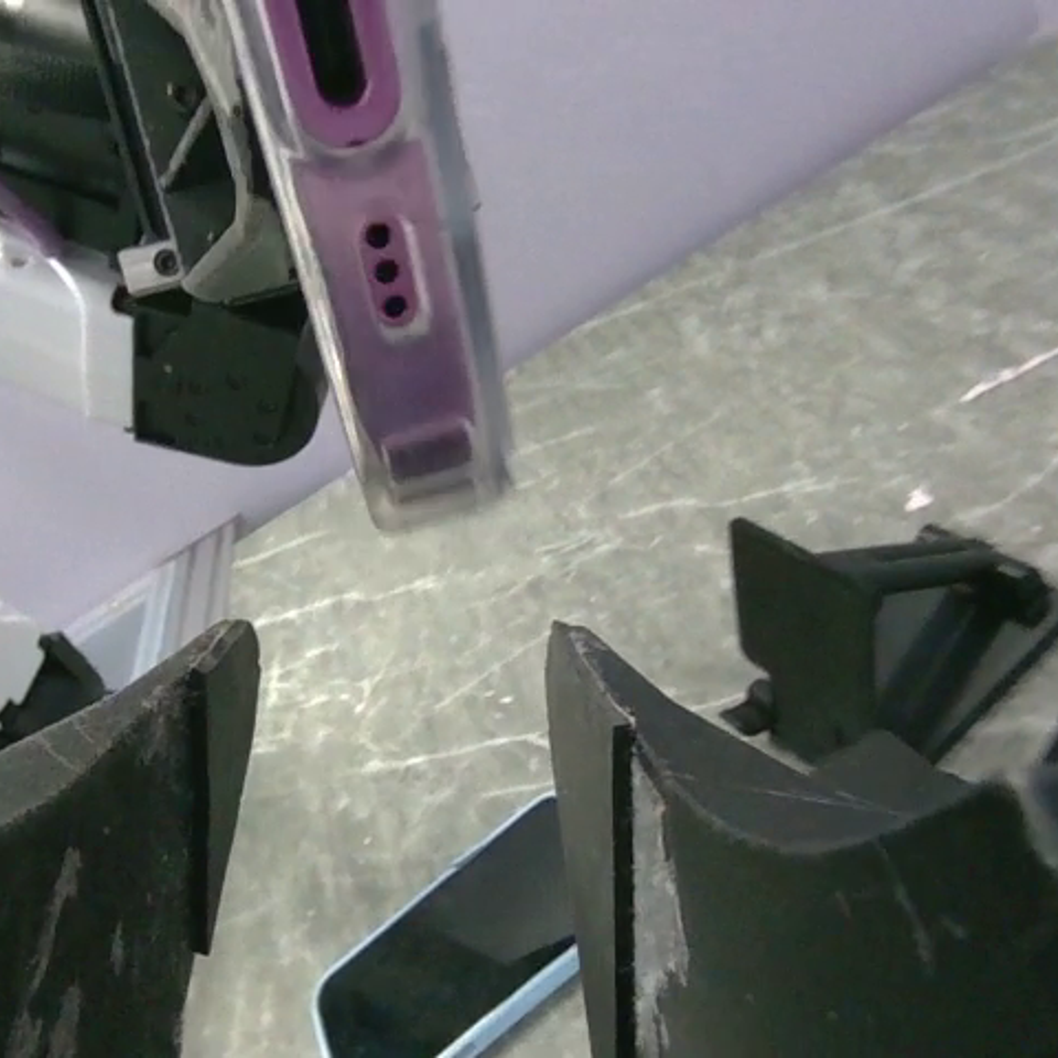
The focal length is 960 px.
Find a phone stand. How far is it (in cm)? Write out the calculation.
Pixel: (937, 627)
Edges: (742, 640), (1046, 650)
Size in the image = sqrt((1046 - 742)**2 + (650 - 640)**2) = 304 px
Actual size ~ 11.2 cm
Distance = focal length * actual size / size in the image = 960 * 11.2 / 304 = 35.4 cm
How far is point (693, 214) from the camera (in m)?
0.706
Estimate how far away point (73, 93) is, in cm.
25.7
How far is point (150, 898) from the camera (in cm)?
9.5
